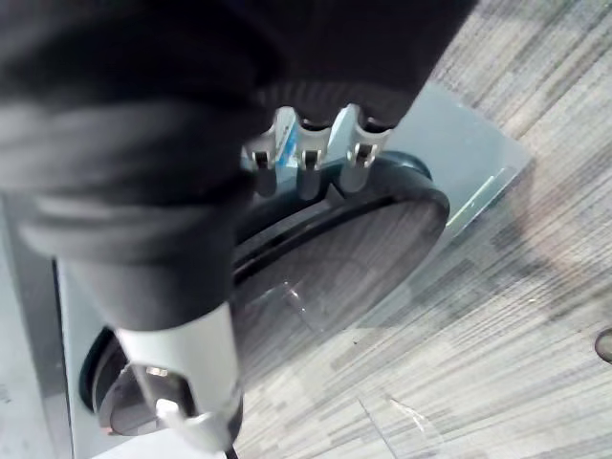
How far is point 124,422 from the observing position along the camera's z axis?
8.61 inches

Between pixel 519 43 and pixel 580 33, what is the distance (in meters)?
0.08

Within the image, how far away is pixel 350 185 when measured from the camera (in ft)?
0.56

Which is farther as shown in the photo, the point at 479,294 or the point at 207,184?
the point at 479,294

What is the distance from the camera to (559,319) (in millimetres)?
495

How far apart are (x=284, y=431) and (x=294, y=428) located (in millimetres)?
75

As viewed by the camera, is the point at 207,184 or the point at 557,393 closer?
the point at 207,184

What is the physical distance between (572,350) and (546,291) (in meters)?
0.11

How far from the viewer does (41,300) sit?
145mm

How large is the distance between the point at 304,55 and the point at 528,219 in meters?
0.61

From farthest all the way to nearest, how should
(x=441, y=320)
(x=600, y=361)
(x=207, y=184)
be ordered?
(x=441, y=320)
(x=600, y=361)
(x=207, y=184)

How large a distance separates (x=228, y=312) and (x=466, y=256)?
636 millimetres

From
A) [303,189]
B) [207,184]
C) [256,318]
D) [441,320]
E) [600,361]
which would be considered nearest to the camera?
[207,184]

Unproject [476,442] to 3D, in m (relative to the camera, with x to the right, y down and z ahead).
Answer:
(0.388, 0.437, 0.618)

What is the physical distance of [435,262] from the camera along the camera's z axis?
64.0cm

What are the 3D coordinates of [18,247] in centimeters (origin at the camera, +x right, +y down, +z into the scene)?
(-11.7, 0.3, 12.1)

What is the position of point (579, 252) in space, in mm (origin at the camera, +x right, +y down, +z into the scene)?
(462, 21, 466)

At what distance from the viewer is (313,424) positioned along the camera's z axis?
3.252 feet

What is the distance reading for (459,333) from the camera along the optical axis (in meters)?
0.62

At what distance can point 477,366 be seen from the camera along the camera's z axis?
0.60 m

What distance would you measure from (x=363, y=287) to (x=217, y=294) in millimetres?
285

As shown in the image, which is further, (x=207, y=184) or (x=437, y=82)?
(x=437, y=82)

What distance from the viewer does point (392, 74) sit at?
0.07 metres
